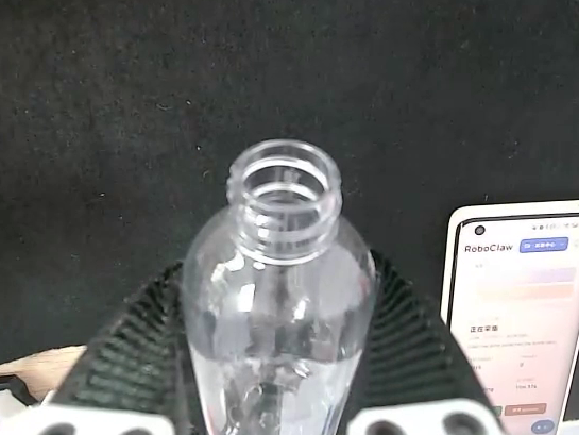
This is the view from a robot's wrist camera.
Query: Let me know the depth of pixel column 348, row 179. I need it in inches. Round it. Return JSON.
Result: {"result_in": 9}
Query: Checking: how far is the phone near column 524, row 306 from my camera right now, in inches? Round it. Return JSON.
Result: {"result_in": 10}
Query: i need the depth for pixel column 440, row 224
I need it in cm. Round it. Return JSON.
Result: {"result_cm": 24}
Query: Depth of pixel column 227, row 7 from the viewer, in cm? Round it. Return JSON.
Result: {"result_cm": 20}
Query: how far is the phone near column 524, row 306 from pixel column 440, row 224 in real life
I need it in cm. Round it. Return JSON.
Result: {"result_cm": 7}
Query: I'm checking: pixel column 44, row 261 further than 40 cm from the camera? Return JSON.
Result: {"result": false}
